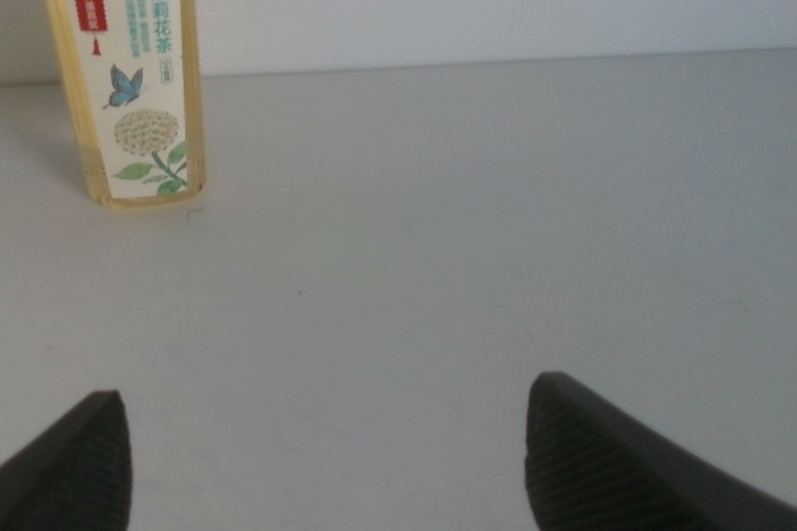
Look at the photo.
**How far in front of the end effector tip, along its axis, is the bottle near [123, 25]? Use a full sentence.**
Moving straight along its axis, the tool tip reaches the level of the bottle near [123, 25] after 18.7 centimetres.

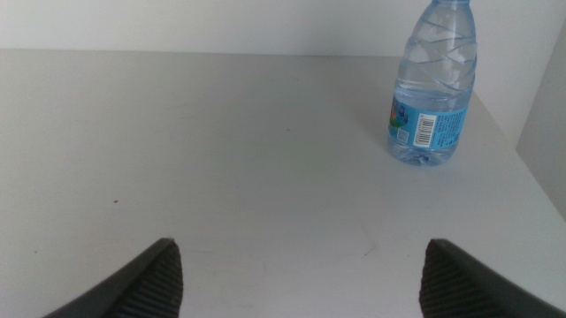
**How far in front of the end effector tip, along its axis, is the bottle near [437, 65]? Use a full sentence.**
Moving straight along its axis, the tool tip reaches the level of the bottle near [437, 65] after 23.3 centimetres.

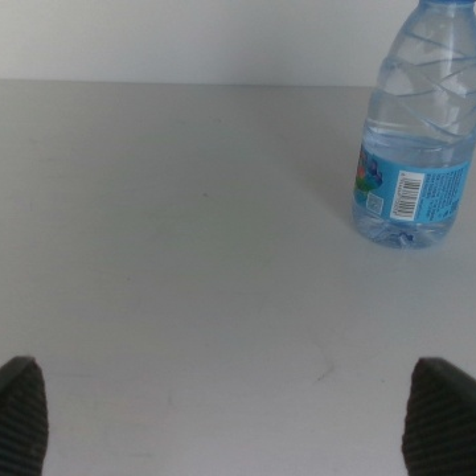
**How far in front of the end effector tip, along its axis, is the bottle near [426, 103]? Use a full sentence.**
Moving straight along its axis, the tool tip reaches the level of the bottle near [426, 103] after 23.5 centimetres.

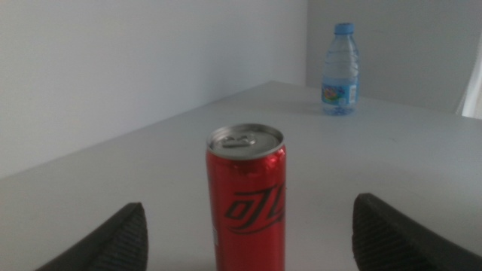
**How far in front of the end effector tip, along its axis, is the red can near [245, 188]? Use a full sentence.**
Moving straight along its axis, the tool tip reaches the level of the red can near [245, 188] after 7.9 centimetres.

